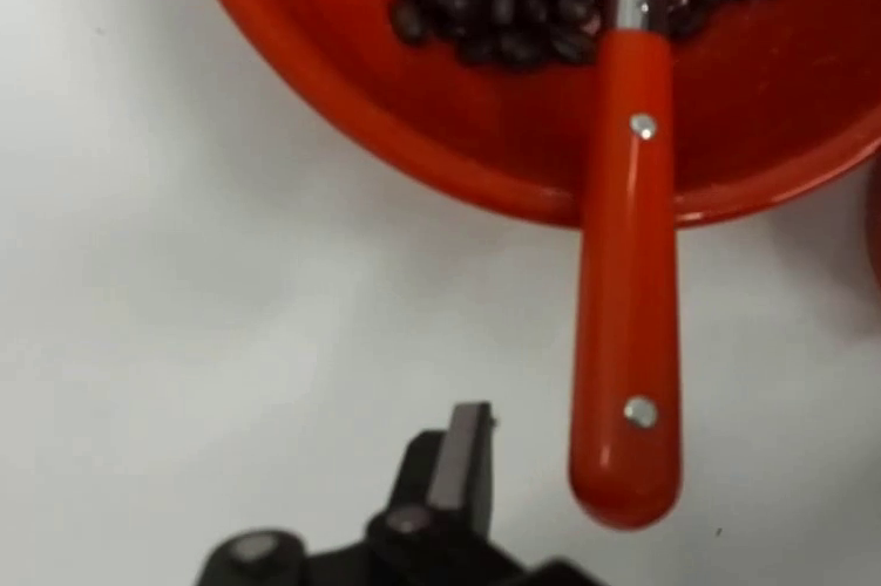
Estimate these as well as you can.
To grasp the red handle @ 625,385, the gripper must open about 0.6 inches.
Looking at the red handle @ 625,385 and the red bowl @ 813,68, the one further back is the red bowl.
